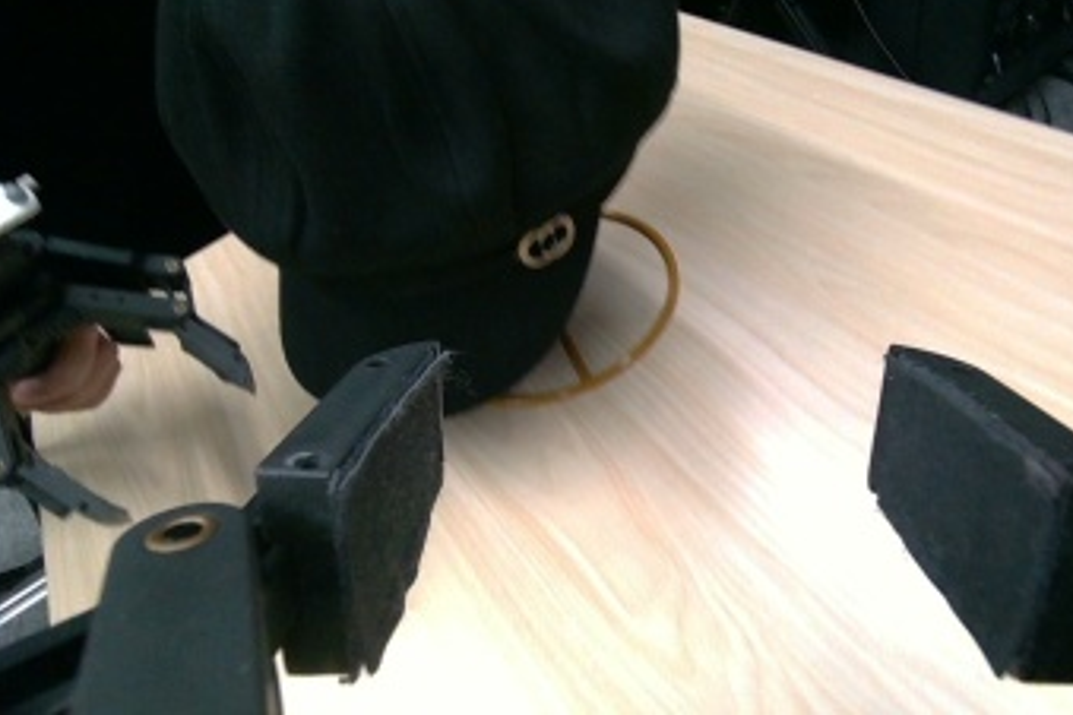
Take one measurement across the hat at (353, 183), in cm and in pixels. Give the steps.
Actual size ≈ 15.4 cm
Opposite edges: (200, 183), (615, 183)
Size in pixels = 615 - 200 = 415 px
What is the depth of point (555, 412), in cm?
36.1
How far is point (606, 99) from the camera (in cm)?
22.9
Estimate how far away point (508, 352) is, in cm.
28.4
